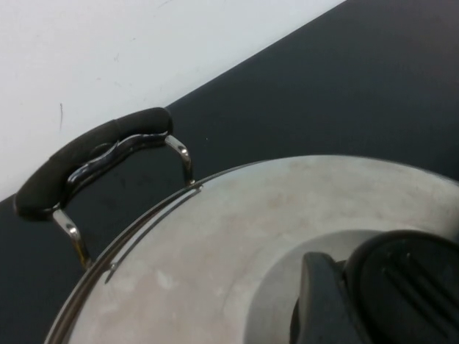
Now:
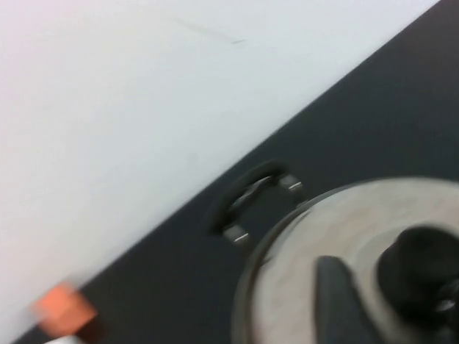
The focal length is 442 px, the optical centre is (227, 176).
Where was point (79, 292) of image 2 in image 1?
out of view
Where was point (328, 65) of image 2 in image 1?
[255, 21]
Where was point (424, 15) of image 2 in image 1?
out of view
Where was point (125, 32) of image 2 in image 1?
out of view
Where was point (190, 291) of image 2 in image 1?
[30, 302]
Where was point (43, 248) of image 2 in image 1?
out of view
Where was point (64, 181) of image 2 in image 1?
out of view
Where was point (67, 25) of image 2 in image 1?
out of view
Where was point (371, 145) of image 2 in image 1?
[297, 125]
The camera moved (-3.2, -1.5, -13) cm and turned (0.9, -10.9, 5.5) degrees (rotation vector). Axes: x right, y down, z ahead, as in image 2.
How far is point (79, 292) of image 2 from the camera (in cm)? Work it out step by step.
Same point in image 1: out of view, so can't triangulate
Estimated depth ≈ 52.2 cm
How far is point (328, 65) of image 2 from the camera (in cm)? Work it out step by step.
Same point in image 1: (255, 21)
Lens distortion: small
Without the rotation = (255, 21) rotated by (-0.9, 10.9, -5.5) degrees = (326, 19)
Disparity in y = 19 - 65 = -46 px
Pixels from centre = 19 - 176 = -157 px
Depth = (focal length · move down - pixels from centre · move ahead) / disparity = (442 · (-1.5) - (-157) · (-13)) / (-46) = (-663 - 2041) / (-46) = -2704 / (-46) = 58.8 cm
